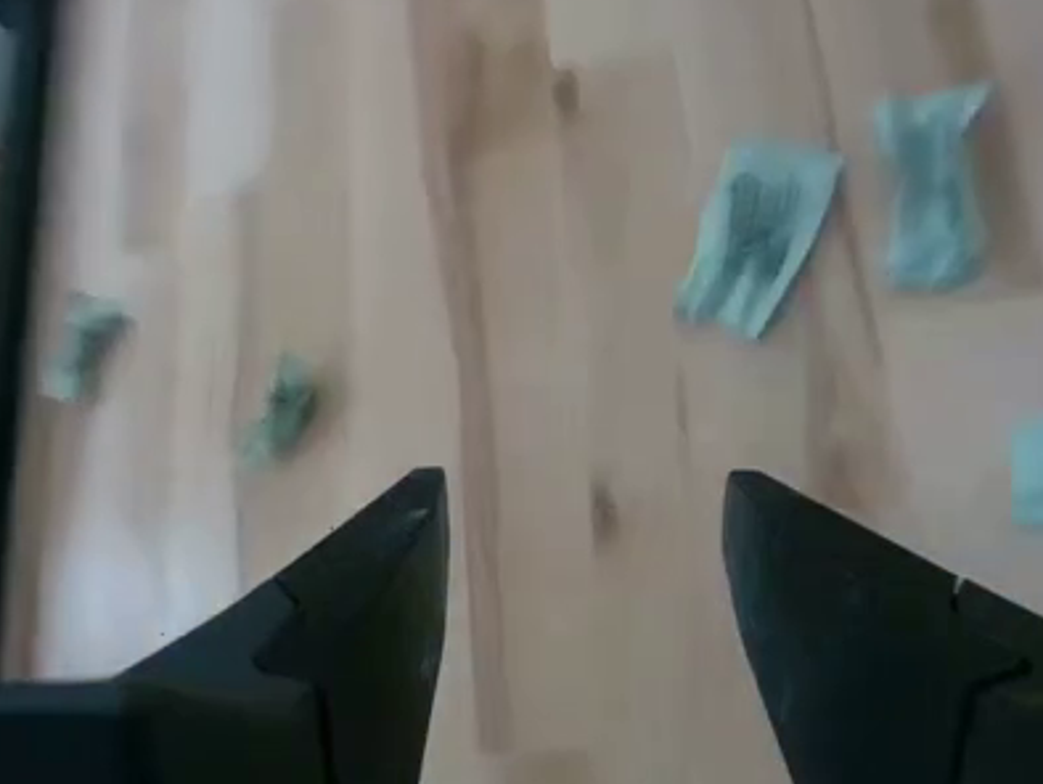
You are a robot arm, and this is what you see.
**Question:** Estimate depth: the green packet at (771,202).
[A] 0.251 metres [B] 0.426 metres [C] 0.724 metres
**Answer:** A

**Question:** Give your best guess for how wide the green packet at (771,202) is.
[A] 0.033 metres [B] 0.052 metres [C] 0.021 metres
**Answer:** A

